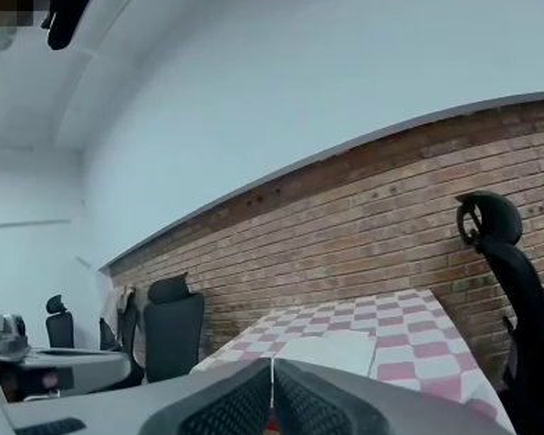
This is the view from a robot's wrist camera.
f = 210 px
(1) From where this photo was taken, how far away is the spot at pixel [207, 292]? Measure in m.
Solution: 1.36 meters
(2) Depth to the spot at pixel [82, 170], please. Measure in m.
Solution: 2.40 meters
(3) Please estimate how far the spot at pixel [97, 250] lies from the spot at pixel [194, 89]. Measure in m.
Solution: 2.18 meters
